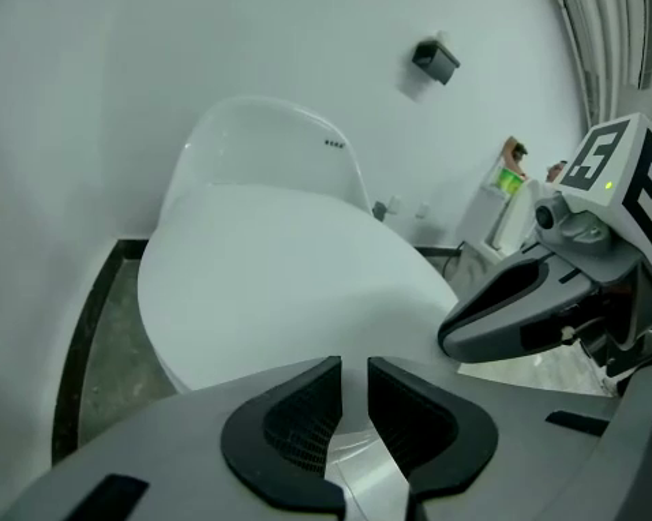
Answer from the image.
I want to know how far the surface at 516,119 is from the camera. About 92.6 cm
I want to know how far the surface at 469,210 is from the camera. About 92.4 cm
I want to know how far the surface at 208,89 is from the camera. About 49.1 cm
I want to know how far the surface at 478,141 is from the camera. About 95.8 cm
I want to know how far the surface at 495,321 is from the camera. About 9.3 cm
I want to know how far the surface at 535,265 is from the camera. About 10.6 cm
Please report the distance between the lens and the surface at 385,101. About 69.2 cm
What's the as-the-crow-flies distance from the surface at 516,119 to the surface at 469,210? About 95.9 cm
